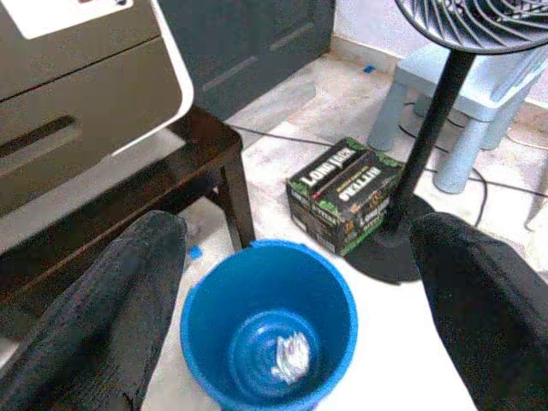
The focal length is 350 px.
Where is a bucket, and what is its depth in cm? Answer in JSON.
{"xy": [233, 350], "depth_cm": 71.1}
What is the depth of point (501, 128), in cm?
99.2
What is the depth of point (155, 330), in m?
0.08
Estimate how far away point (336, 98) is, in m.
1.22
